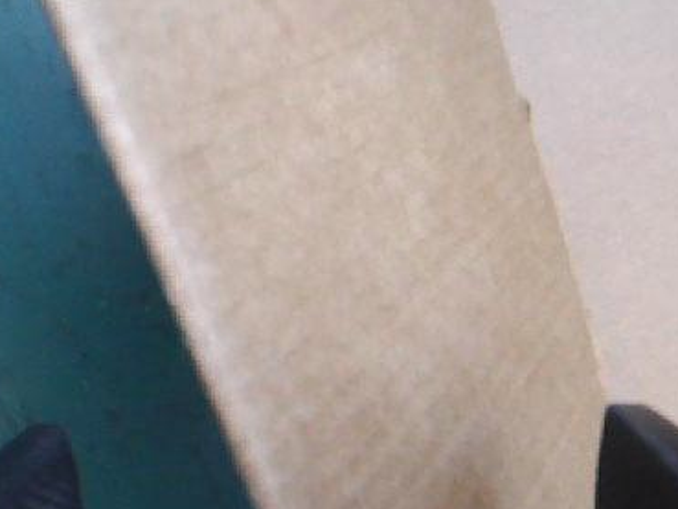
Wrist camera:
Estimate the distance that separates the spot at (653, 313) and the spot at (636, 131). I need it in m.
0.044 m.
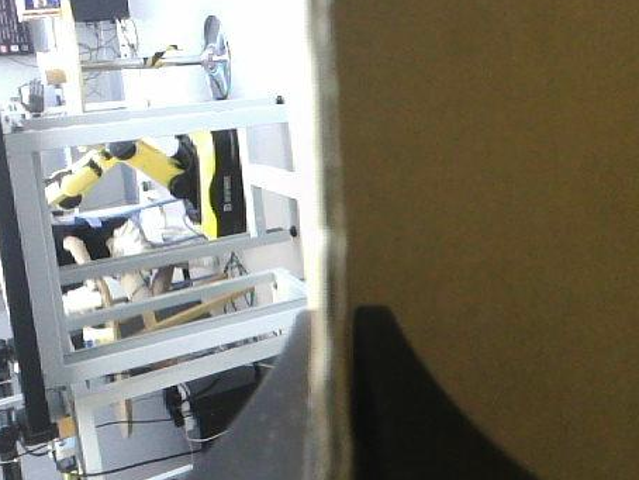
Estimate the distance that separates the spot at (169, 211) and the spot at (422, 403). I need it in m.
3.984 m.
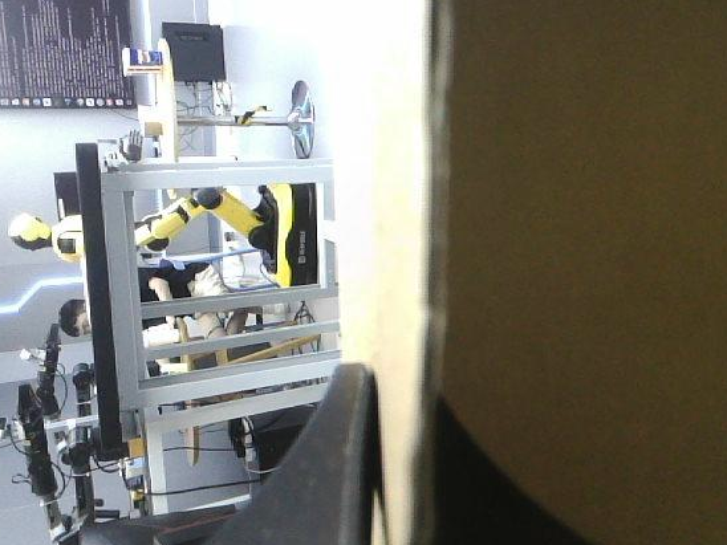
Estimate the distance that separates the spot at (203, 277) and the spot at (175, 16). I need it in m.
2.080 m.
